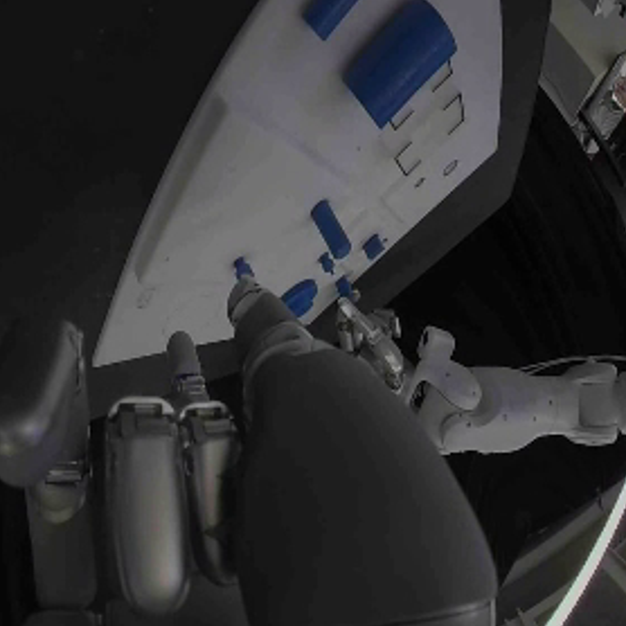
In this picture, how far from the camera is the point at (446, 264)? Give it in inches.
51.1

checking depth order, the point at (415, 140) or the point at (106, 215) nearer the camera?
point at (106, 215)

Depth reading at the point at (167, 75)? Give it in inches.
4.5

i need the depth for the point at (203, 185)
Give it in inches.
6.0

